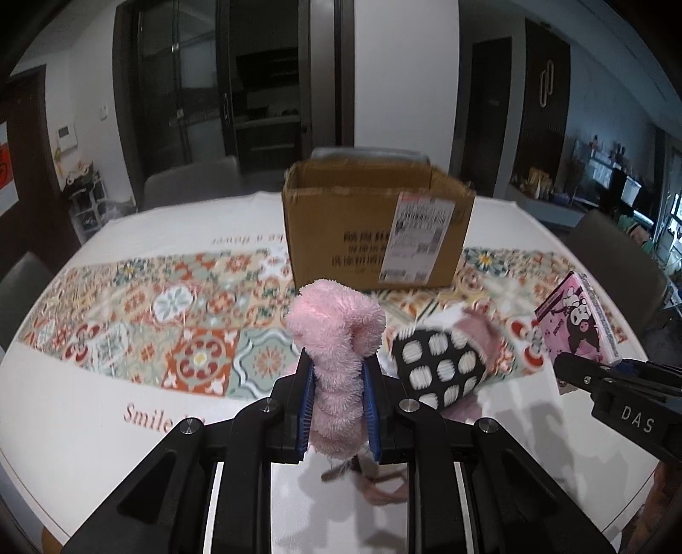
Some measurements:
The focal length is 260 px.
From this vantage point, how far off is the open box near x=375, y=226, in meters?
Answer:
Roughly 0.301 m from the viewpoint.
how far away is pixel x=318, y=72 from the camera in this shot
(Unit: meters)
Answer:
Estimated at 1.151 m.
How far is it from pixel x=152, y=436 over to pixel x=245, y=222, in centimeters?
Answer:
Around 47.4 cm, point to point.
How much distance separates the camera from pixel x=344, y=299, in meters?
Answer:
Pixel x=344, y=299 sits about 0.110 m away.
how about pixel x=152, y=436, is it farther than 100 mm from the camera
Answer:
Yes
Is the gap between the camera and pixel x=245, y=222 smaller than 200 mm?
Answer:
No
